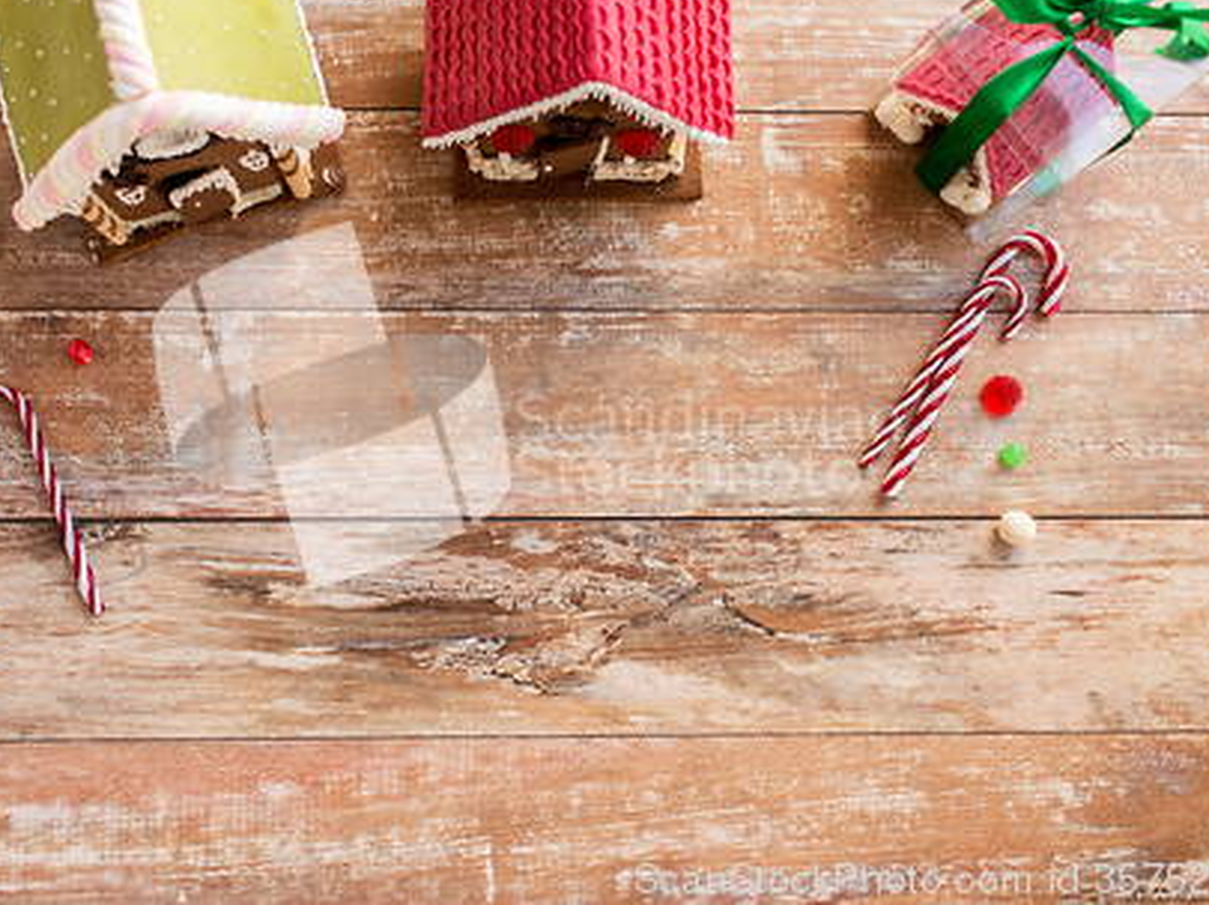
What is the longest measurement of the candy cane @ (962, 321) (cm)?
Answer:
15.0 centimetres
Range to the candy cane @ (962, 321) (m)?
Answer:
0.577 metres
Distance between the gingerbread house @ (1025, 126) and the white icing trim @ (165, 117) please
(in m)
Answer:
0.393 metres
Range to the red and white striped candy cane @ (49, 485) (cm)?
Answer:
55.8 centimetres
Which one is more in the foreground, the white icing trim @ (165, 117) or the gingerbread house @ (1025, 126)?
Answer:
The white icing trim
